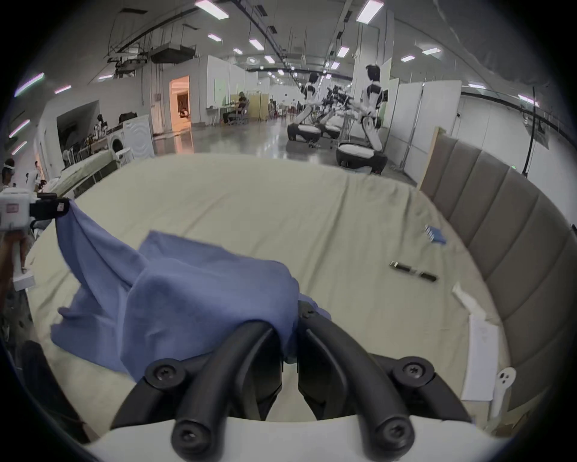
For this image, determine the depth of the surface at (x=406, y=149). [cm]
237.8cm.
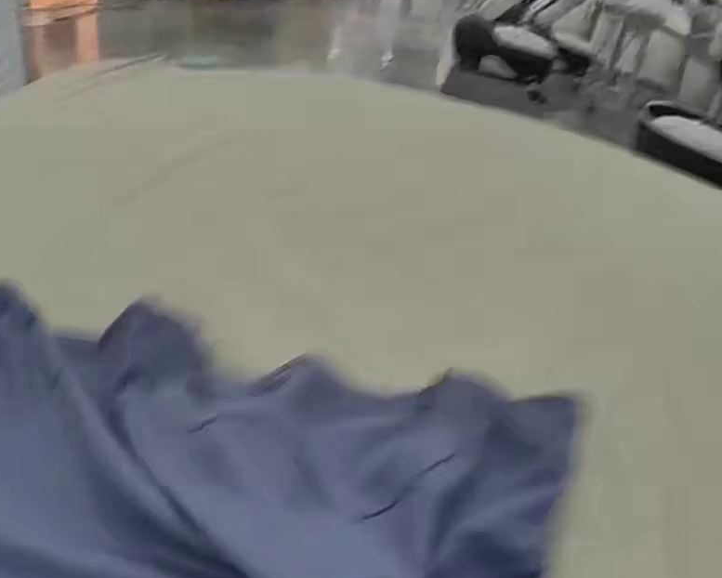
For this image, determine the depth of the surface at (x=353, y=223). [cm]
39.4cm.
